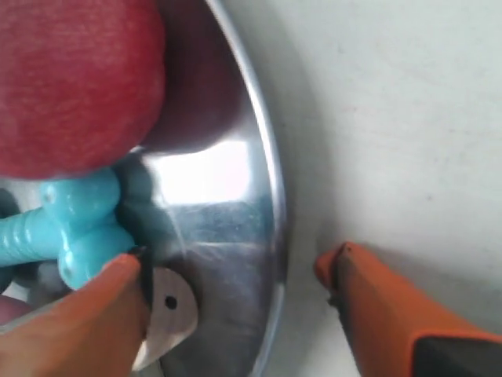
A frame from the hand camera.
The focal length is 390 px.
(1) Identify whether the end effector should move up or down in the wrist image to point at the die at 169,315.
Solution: down
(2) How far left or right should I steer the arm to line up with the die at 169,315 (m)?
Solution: 0.026m left
